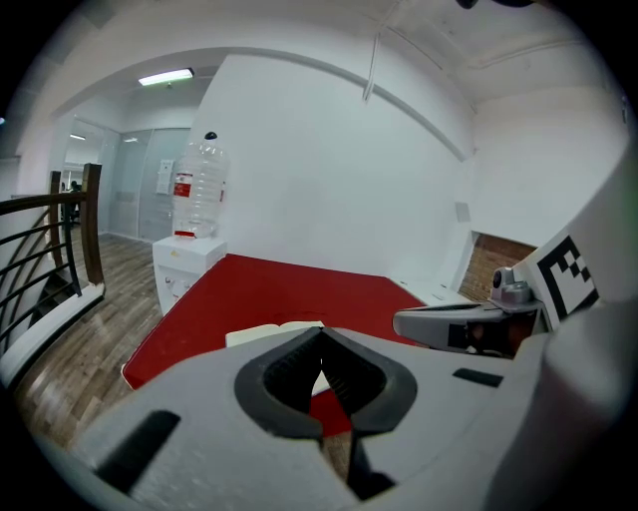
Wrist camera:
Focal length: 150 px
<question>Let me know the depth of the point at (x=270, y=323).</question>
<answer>Its depth is about 16.5in.</answer>
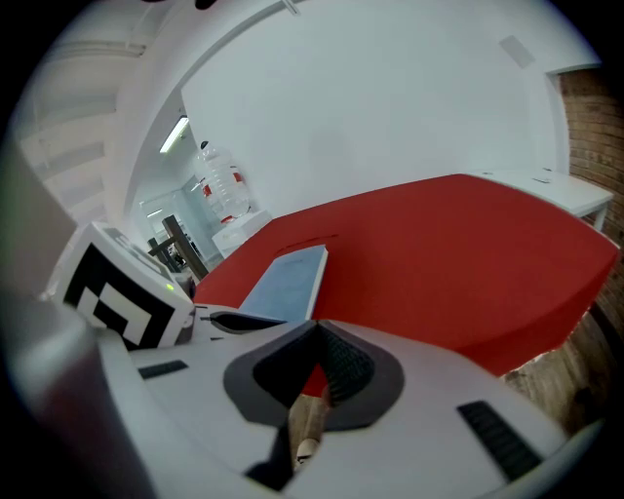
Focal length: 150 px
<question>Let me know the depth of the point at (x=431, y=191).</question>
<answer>Its depth is about 17.9in.</answer>
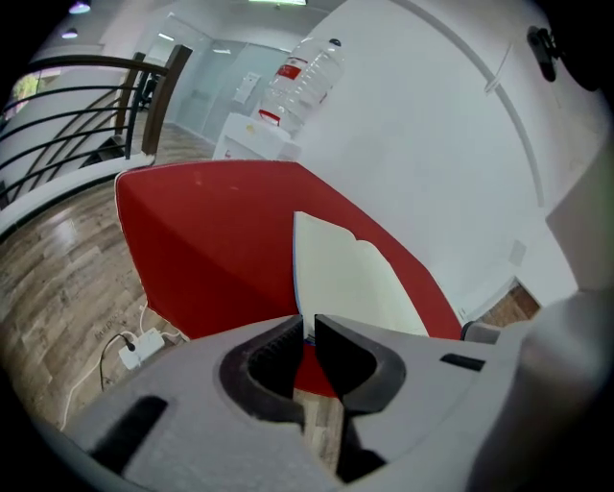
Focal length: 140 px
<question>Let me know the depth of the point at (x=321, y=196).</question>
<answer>Its depth is about 18.7in.</answer>
